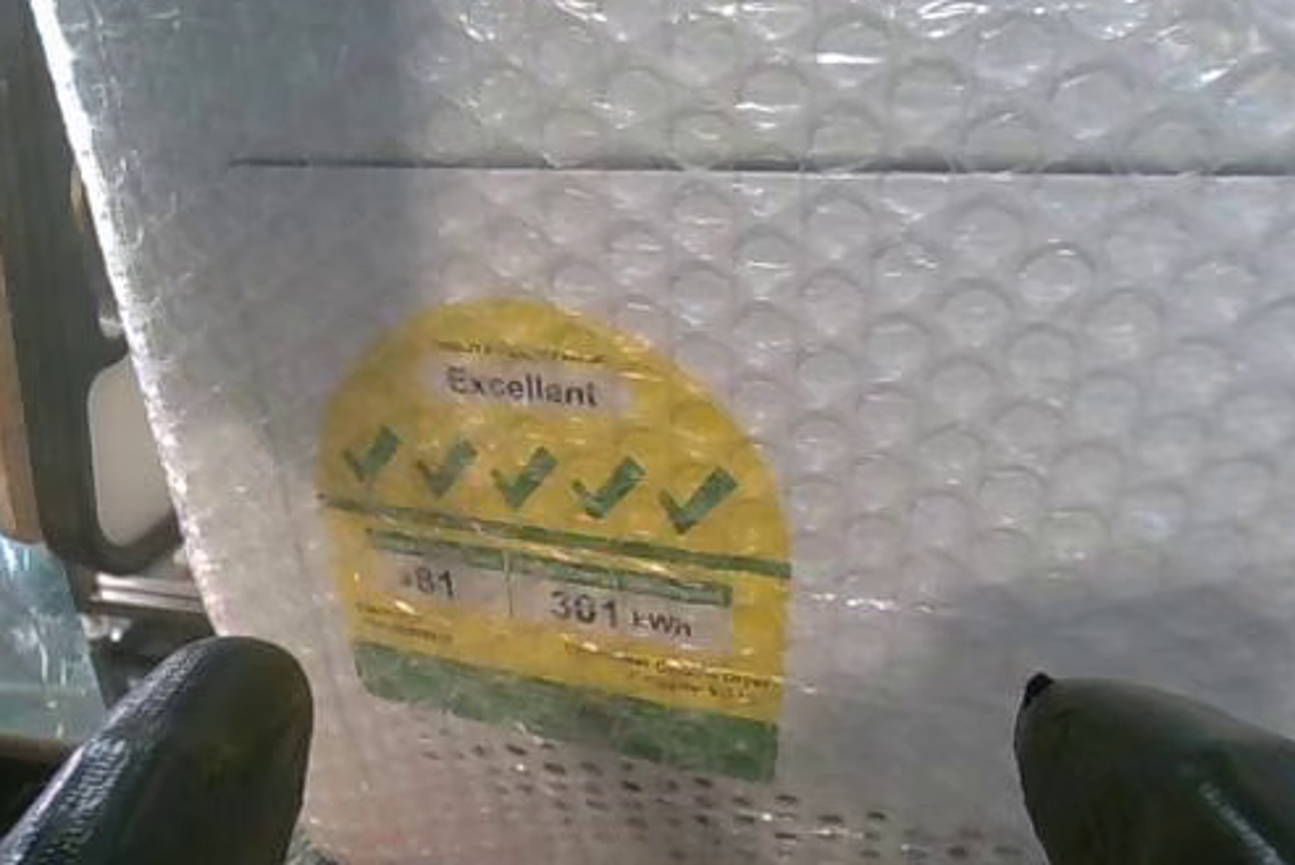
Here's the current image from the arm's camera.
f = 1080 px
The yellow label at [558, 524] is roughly 8.1 cm across.
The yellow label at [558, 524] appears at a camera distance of 17.2 cm.
